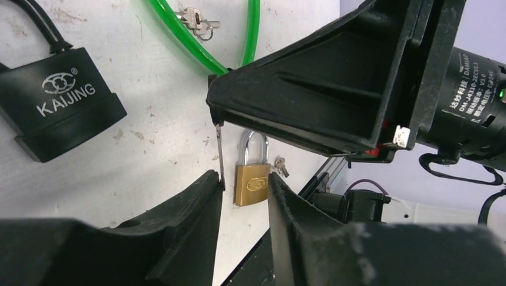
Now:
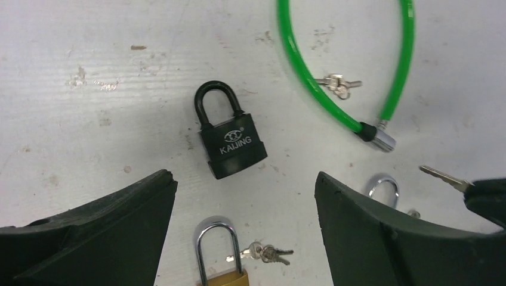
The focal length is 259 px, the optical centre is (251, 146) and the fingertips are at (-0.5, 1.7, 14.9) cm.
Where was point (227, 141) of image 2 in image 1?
[50, 92]
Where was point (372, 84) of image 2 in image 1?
[229, 27]
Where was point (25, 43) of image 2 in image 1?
out of view
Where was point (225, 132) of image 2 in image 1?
[43, 77]
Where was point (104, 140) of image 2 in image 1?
out of view
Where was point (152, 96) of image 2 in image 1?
out of view
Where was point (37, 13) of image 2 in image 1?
out of view
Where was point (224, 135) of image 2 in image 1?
[41, 82]
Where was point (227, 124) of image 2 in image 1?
[41, 64]
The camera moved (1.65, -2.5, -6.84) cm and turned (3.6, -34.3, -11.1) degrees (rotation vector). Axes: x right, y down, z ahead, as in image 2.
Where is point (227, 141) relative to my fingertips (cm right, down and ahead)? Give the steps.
In image 1: (50, 92)
Lens distortion: small
Corrected for the turn = (50, 92) rotated by (-3.6, 34.3, 11.1) degrees = (244, 102)
Parallax in y = 102 - 141 = -39 px
Pixels from centre = 102 - 146 = -44 px
Depth = (focal length · move down - pixels from centre · move ahead) / parallax = (259 · (-2.5) - (-44) · (-6.84)) / (-39) = (-647.5 - 300.96) / (-39) = -948.46 / (-39) = 24.3 cm
Right of the camera = (x - centre x) · depth / focal length = (227 - 251) · 24.3 / 259 = -2.3 cm
Down from the camera = (y - centre y) · depth / focal length = (141 - 146) · 24.3 / 259 = -0.5 cm
From the fingertips = (right, down, depth) - fingertips = (-2.3, -0.5, 24.3) - (-0.5, 1.7, 14.9) = (-1.8, -2.2, 9.4) cm
Between the fingers? no
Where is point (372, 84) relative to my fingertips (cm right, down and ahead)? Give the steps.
In image 1: (229, 27)
Lens distortion: small
Corrected for the turn = (229, 27) rotated by (-3.6, 34.3, 11.1) degrees = (422, 43)
Parallax in x = 422 - 372 = 50 px
Pixels from centre = 422 - 251 = 171 px
Depth = (focal length · move right - pixels from centre · move ahead) / parallax = (259 · 1.65 - 171 · (-6.84)) / 50 = (427.35 - (-1169.64)) / 50 = 1596.99 / 50 = 31.9 cm
Right of the camera = (x - centre x) · depth / focal length = (372 - 251) · 31.9 / 259 = 14.9 cm
Down from the camera = (y - centre y) · depth / focal length = (84 - 146) · 31.9 / 259 = -7.6 cm
From the fingertips = (right, down, depth) - fingertips = (14.9, -7.6, 31.9) - (-0.5, 1.7, 14.9) = (15.4, -9.3, 17.0) cm
Between the fingers? no
